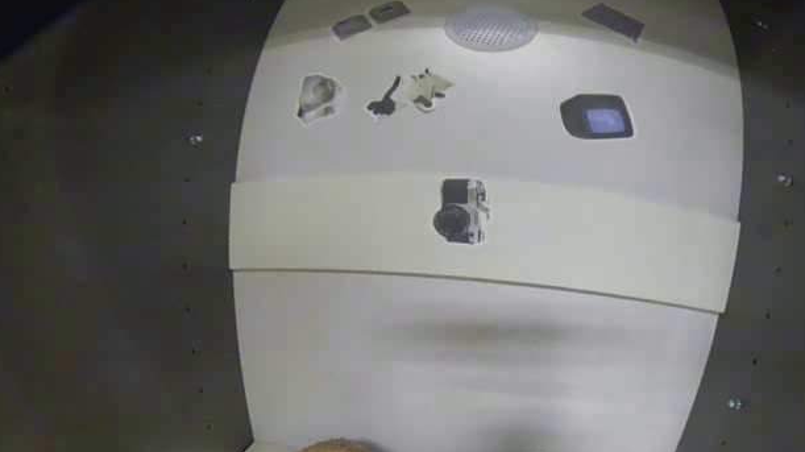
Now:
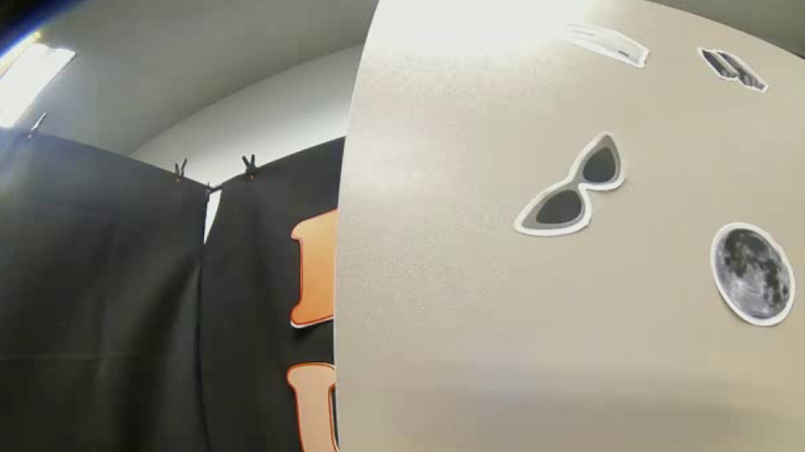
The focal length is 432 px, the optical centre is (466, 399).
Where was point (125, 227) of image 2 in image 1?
out of view
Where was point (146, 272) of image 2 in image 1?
out of view
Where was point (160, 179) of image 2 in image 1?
out of view
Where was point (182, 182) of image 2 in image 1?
out of view
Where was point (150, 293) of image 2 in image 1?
out of view
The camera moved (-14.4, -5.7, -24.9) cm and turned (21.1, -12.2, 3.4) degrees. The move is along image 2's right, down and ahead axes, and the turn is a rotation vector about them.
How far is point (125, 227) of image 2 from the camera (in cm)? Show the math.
In image 1: out of view, so can't triangulate
Depth by eye ≈ 72.2 cm
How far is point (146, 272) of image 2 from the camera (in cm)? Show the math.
In image 1: out of view, so can't triangulate
Depth by eye ≈ 79.4 cm
